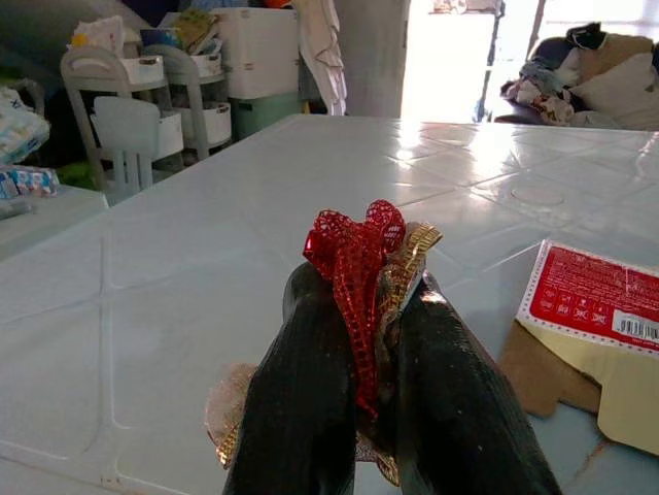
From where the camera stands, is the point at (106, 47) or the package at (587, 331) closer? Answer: The package at (587, 331) is closer.
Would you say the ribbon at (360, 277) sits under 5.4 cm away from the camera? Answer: no
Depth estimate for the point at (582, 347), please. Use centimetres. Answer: 20.4 cm from the camera.
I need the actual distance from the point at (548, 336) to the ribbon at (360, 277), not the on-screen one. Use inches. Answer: Estimated: 7.1 in.
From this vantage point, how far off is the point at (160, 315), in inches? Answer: The point at (160, 315) sits about 9.3 in away.
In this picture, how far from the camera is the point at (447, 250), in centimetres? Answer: About 31.5 cm from the camera.
